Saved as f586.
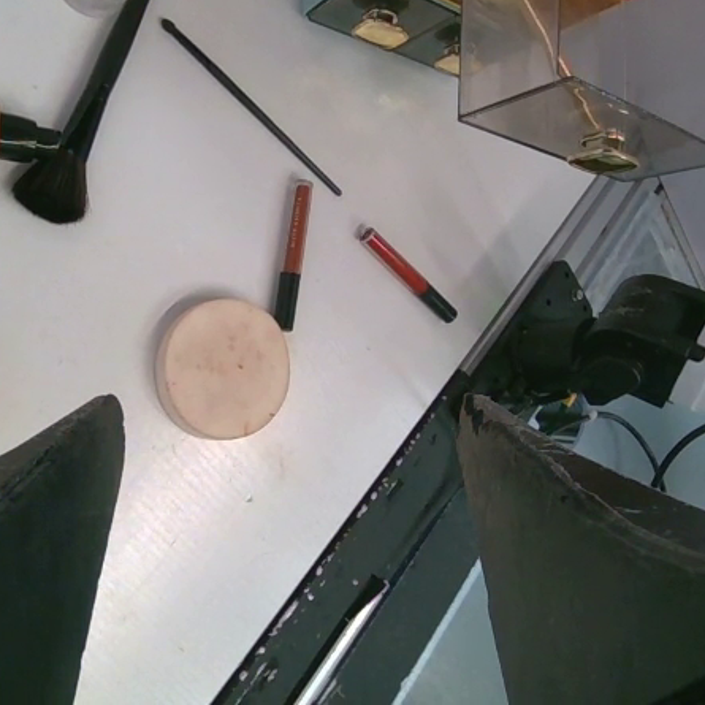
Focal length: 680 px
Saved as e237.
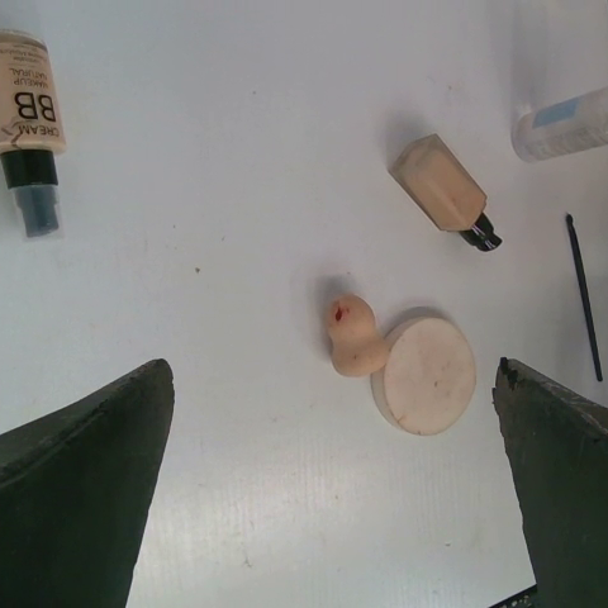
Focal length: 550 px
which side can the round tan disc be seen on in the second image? right
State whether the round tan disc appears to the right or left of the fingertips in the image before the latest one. left
